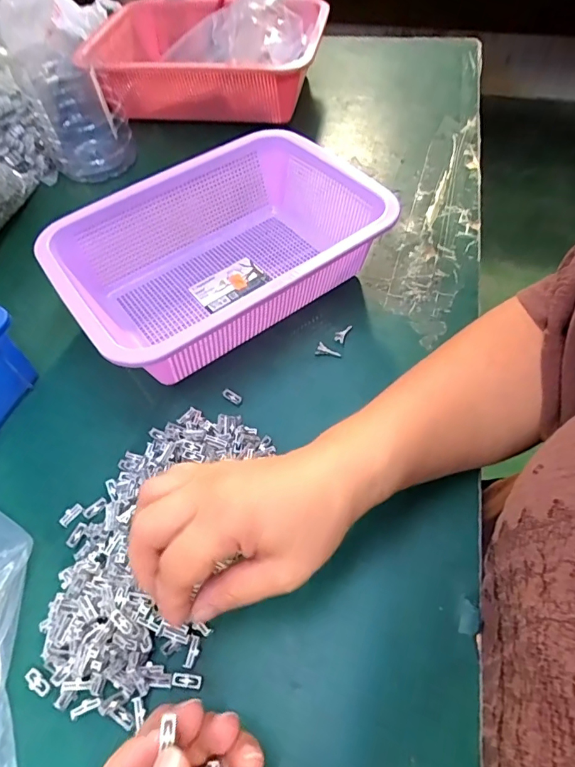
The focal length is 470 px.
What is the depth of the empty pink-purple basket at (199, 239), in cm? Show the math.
Endpoints: (85, 334), (359, 169)
Real span ≈ 28.2 cm
Span in pixels = √((359 - 85)² + (334 - 169)²) = 320 px
Depth = focal length · real span / span in pixels = 470 · 28.2 / 320 = 41.4 cm
